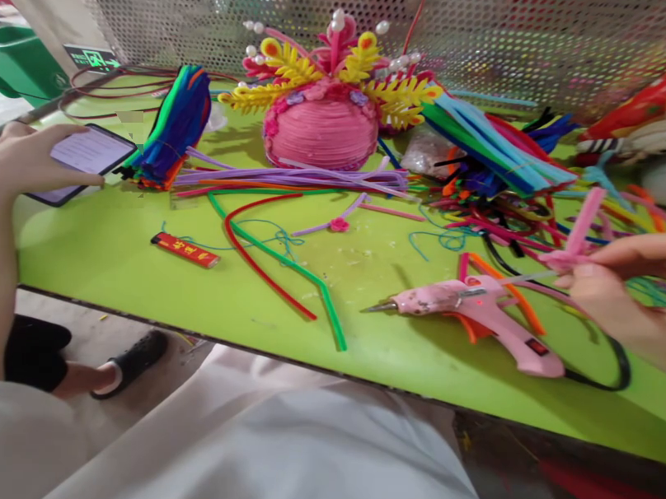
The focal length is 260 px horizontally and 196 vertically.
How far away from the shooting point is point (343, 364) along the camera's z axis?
0.746 ft

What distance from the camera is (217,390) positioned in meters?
0.306

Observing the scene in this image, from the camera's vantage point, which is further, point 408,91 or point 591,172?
point 591,172

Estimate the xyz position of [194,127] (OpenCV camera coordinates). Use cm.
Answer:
(-20.4, -23.9, 33.9)

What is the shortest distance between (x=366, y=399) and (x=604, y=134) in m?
0.643

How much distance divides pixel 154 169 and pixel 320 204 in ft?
0.691

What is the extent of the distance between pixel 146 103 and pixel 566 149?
764 millimetres

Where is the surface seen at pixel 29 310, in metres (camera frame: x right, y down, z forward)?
(-1.250, 0.338, 0.850)

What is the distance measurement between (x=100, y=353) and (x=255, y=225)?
1.029m

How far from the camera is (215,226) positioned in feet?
0.941

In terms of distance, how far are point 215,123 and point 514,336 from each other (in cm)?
55.3

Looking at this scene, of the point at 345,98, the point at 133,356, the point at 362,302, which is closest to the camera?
the point at 362,302

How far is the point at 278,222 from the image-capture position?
0.306 m

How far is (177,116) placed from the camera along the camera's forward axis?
0.305 metres

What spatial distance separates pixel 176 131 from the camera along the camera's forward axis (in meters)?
0.305

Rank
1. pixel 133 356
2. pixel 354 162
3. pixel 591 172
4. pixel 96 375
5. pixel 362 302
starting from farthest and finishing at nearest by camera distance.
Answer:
1. pixel 133 356
2. pixel 96 375
3. pixel 591 172
4. pixel 354 162
5. pixel 362 302

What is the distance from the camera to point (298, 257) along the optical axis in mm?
281

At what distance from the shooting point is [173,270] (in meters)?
0.242

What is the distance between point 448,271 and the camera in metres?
0.313

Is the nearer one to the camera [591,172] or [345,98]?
[345,98]

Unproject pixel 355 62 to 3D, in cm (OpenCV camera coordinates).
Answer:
(2.1, -25.2, 26.3)

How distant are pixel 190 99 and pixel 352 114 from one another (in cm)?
23.9

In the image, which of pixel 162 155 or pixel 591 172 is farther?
pixel 591 172
